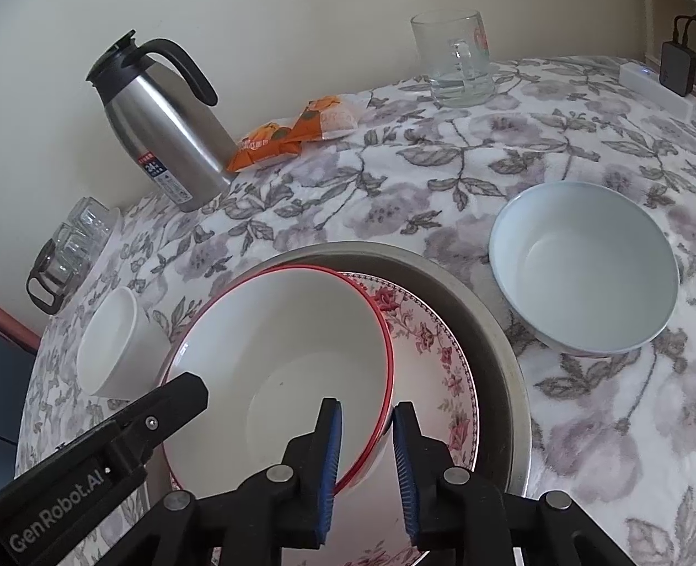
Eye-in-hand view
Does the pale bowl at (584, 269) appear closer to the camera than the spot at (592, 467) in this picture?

no

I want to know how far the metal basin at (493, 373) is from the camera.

5.1 in

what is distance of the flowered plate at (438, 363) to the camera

6.2 in

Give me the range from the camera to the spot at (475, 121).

12.4 in

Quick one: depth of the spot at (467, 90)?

12.8 in

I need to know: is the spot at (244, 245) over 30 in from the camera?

no

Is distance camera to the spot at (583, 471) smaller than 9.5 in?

yes

